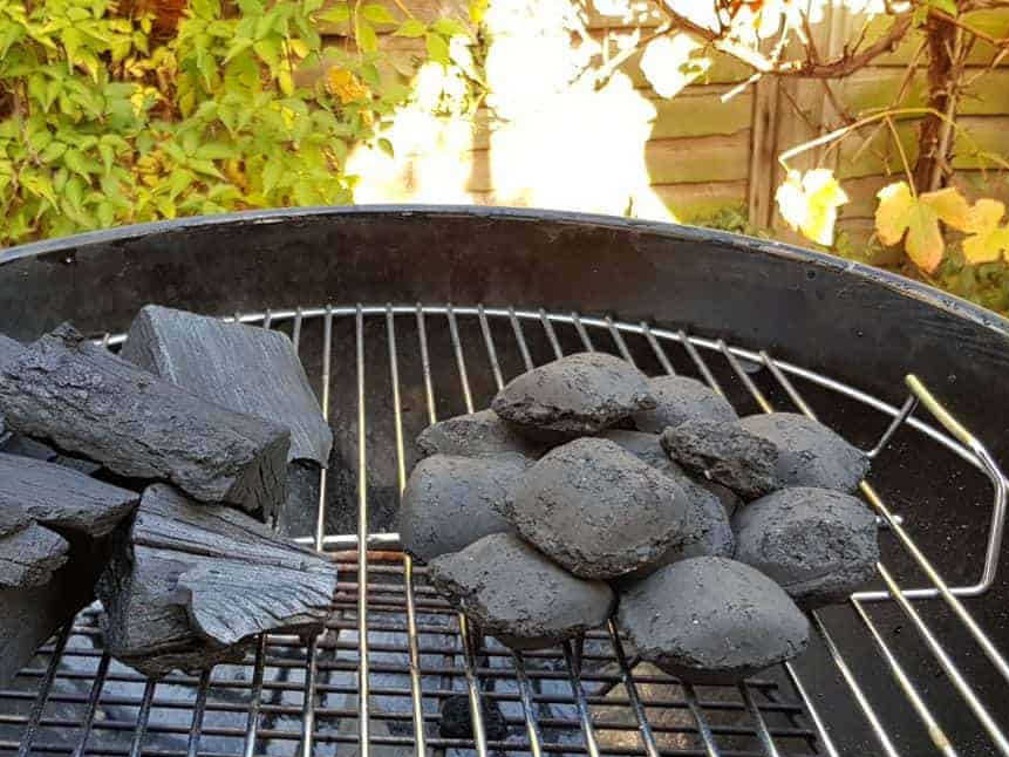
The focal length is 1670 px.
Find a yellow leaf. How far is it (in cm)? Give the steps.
Position in the image: (908, 224)
Edge pixels: (880, 189), (938, 263)
Span in pixels = sqrt((938 - 880)**2 + (263 - 189)**2) = 94 px
Actual span ~ 6.5 cm
Distance = focal length * actual span / span in pixels = 1670 * 6.5 / 94 = 115.5 cm
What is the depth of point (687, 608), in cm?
57.3
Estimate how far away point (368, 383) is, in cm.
88.7
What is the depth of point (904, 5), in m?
1.21
